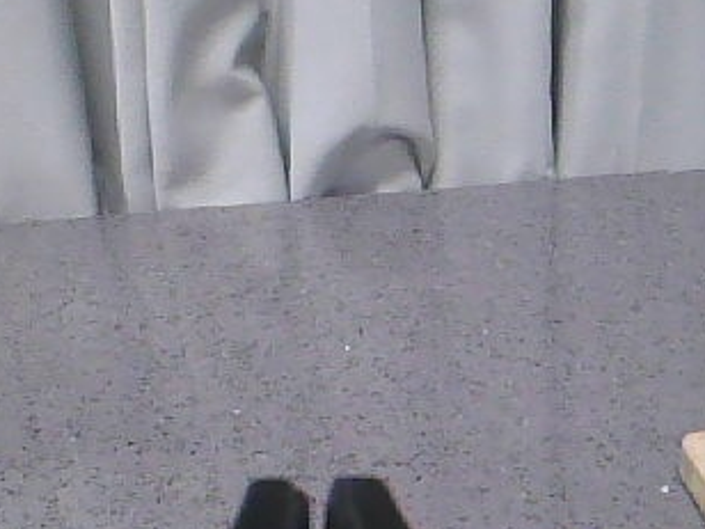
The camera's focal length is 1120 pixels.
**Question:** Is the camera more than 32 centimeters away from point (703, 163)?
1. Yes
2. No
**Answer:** 1

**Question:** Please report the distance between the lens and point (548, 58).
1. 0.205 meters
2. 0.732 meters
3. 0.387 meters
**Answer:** 2

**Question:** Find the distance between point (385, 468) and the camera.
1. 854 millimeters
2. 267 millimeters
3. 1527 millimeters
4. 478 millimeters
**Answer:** 4

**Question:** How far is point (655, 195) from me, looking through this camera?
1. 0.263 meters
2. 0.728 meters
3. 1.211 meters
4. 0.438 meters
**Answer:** 2

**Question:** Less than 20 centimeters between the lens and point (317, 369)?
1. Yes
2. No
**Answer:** 2

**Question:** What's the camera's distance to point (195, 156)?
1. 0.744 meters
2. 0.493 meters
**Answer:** 1

